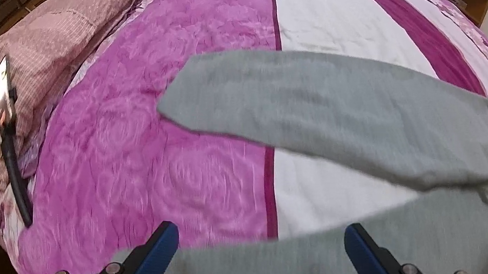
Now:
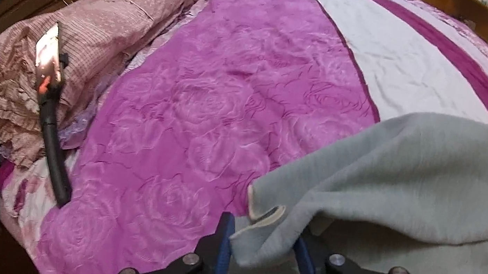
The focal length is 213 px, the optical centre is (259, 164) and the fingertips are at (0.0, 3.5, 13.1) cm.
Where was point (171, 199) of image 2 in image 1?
[86, 228]
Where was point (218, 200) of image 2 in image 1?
[113, 231]
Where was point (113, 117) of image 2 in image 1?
[54, 146]
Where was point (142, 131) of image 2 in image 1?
[71, 163]
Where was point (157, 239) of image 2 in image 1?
[77, 262]
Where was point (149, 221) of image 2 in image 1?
[73, 248]
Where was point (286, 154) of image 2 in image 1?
[156, 193]
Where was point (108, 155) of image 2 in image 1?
[51, 185]
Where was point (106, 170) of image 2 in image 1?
[50, 199]
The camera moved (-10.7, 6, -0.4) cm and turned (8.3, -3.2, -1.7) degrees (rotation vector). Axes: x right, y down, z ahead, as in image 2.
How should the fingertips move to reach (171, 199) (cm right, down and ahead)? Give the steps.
Same point in image 1: (86, 228)
Lens distortion: too large to triangulate
Estimated depth ≈ 16.5 cm
Right of the camera ≈ -7.3 cm
Down from the camera ≈ 2.9 cm
From the fingertips = (right, down, depth) - fingertips = (-7.3, 2.9, 16.5) - (0.0, 3.5, 13.1) = (-7.3, -0.6, 3.4) cm
Between the fingers? no
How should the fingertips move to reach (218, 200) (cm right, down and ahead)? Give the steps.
Same point in image 1: (113, 231)
Lens distortion: too large to triangulate
Estimated depth ≈ 16.7 cm
Right of the camera = (x - centre x) × depth / focal length = (218 - 259) × 16.7 / 213 = -3.2 cm
Down from the camera = (y - centre y) × depth / focal length = (200 - 164) × 16.7 / 213 = 2.8 cm
From the fingertips = (right, down, depth) - fingertips = (-3.2, 2.8, 16.7) - (0.0, 3.5, 13.1) = (-3.2, -0.7, 3.6) cm
Between the fingers? no
